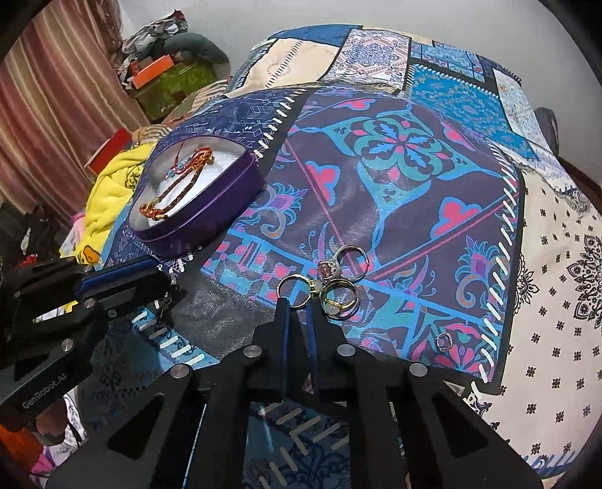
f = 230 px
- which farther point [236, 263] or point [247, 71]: point [247, 71]
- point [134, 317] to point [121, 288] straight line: 1.6 in
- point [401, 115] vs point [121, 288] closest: point [121, 288]
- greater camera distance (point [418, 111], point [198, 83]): point [198, 83]
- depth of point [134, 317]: 4.9 in
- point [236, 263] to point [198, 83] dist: 65.5 in
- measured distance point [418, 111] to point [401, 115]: 1.1 in
